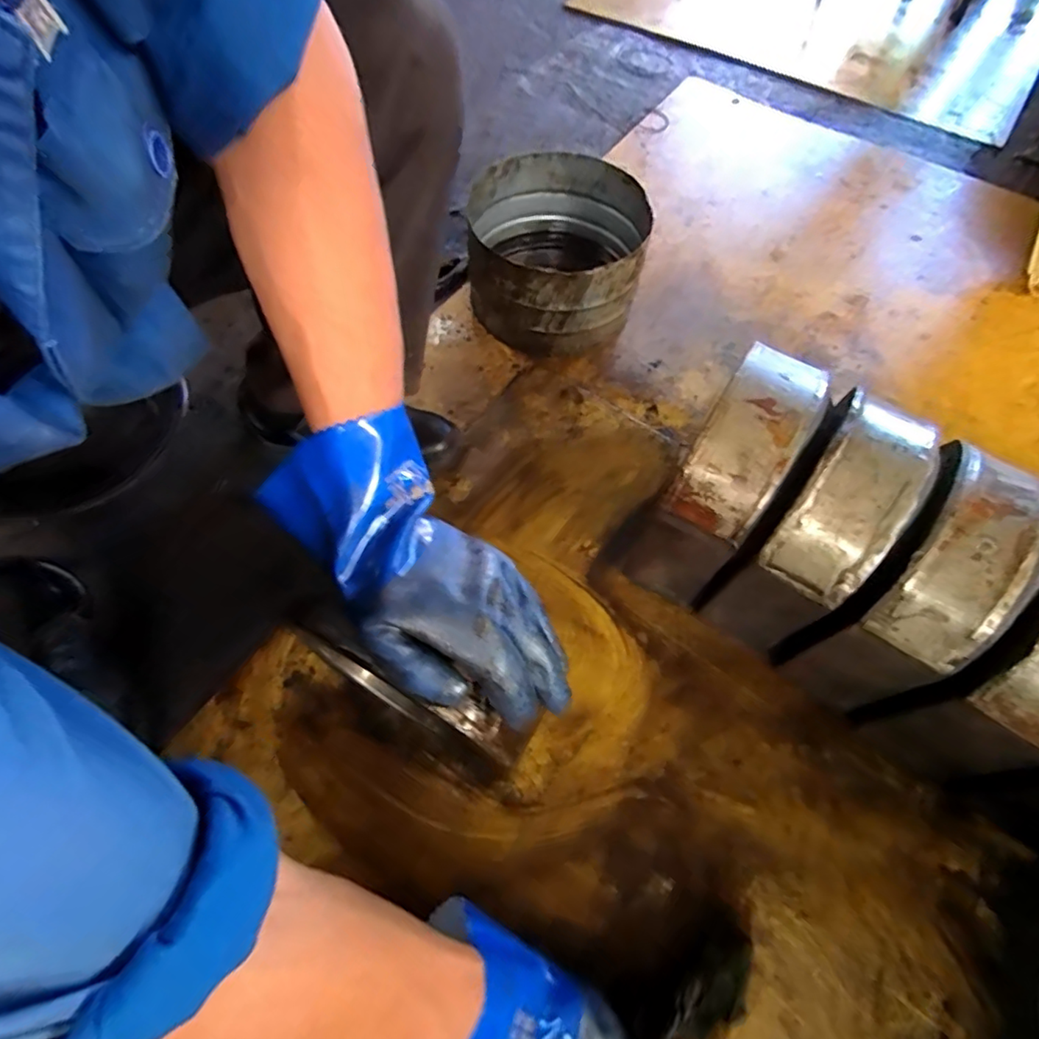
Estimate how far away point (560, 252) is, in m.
0.77
